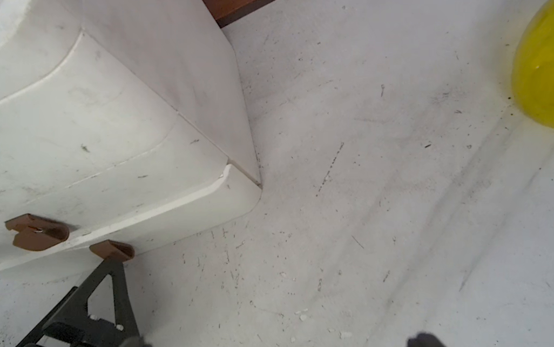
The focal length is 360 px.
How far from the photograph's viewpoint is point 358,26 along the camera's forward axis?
1.246 ft

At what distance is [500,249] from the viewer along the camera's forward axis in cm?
28.5

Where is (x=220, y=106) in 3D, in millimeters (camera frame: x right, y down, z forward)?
(-47, -53, 296)

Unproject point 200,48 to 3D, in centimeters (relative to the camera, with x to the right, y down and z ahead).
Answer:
(-6.3, -9.6, 29.2)

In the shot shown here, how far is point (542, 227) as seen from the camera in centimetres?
28.1

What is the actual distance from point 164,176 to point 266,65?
0.671 ft

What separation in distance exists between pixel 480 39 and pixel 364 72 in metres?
0.110

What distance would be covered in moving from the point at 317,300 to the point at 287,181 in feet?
0.338

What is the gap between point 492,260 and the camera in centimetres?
28.5

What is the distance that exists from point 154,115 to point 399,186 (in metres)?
0.220

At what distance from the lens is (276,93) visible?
0.384 metres

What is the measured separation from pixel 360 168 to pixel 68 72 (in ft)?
0.829

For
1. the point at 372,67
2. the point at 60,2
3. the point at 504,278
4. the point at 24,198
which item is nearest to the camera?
the point at 60,2

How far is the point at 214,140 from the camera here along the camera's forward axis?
0.256m

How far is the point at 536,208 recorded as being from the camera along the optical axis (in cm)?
28.6

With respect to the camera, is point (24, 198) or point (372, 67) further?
point (372, 67)

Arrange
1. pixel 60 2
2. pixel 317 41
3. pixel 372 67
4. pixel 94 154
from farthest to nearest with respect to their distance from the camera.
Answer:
pixel 317 41 → pixel 372 67 → pixel 94 154 → pixel 60 2

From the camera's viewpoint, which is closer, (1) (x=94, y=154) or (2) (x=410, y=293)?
(1) (x=94, y=154)

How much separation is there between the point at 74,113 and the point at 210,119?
112 millimetres

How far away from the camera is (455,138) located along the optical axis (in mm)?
319

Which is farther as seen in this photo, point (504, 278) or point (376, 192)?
point (376, 192)

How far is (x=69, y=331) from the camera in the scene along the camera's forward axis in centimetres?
25.2

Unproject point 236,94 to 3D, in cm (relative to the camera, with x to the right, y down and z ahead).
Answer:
(-4.1, -7.5, 36.3)
